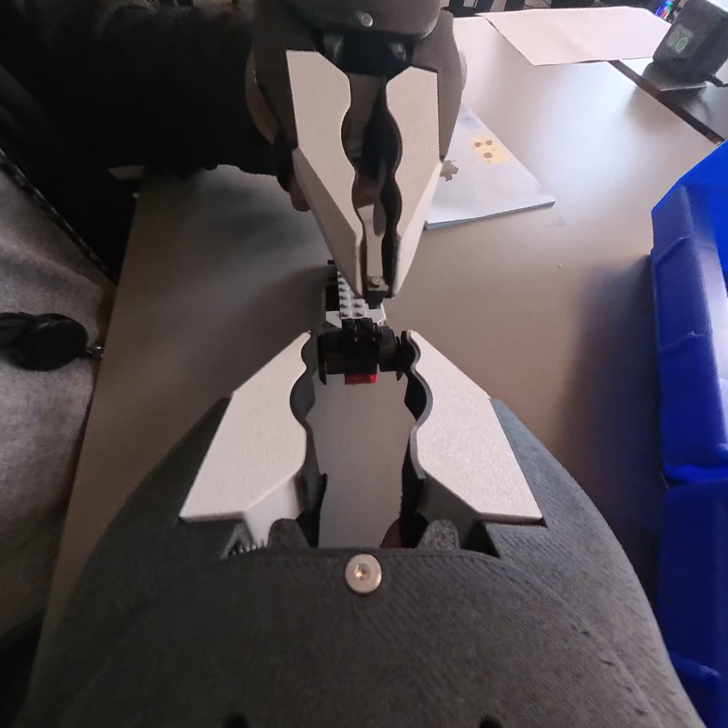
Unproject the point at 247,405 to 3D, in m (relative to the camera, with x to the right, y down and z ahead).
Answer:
(-0.034, 0.012, 0.090)

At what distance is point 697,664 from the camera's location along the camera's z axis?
0.314 feet

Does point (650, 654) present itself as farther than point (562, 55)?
No

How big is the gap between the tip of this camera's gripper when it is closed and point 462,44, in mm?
547

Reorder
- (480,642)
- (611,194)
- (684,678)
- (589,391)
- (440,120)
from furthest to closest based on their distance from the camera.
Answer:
(611,194) > (589,391) > (440,120) > (684,678) > (480,642)

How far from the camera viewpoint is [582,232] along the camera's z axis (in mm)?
259

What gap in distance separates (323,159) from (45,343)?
174 mm

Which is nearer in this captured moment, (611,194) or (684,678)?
(684,678)

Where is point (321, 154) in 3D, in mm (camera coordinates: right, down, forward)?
(-18, -87, 127)

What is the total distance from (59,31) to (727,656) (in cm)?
43.9

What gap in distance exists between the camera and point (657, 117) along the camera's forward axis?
13.80 inches

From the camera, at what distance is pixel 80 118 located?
0.225m

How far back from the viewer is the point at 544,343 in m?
0.206

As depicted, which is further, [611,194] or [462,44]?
[462,44]

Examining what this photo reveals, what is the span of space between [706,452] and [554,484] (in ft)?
0.376

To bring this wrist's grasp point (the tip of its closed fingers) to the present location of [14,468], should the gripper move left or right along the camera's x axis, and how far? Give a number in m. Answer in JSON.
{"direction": "left", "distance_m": 0.163}

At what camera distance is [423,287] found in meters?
0.229

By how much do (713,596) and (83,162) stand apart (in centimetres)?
43.0

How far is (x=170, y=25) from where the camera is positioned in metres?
0.188

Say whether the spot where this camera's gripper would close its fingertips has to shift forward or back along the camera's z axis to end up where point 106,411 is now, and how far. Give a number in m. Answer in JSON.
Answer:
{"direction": "forward", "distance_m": 0.026}

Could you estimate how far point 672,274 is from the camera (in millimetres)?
185

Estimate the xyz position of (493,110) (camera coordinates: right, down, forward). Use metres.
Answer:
(0.149, -0.293, 0.353)

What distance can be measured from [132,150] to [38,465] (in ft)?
0.798

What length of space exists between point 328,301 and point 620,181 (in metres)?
0.322

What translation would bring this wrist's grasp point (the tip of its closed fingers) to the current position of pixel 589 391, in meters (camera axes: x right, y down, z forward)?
(0.142, 0.032, 0.037)

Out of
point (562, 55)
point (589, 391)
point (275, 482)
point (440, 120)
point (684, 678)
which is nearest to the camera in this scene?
point (275, 482)

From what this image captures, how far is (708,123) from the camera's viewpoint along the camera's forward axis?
1.136ft
